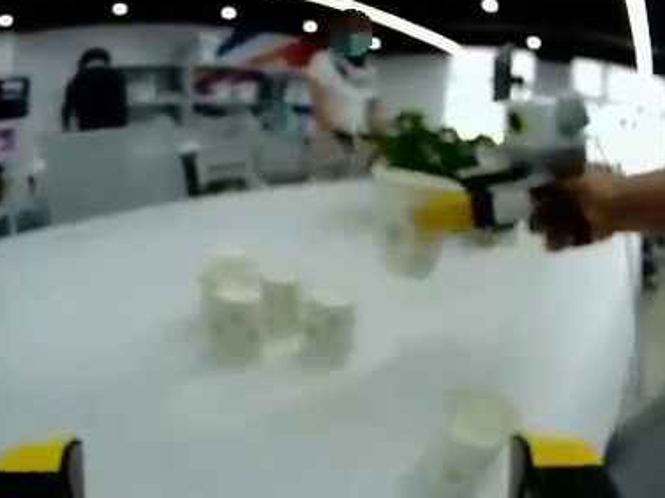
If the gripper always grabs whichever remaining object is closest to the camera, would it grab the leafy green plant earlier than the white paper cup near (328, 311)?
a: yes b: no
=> b: no
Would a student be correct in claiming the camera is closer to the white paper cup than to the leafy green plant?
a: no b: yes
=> b: yes
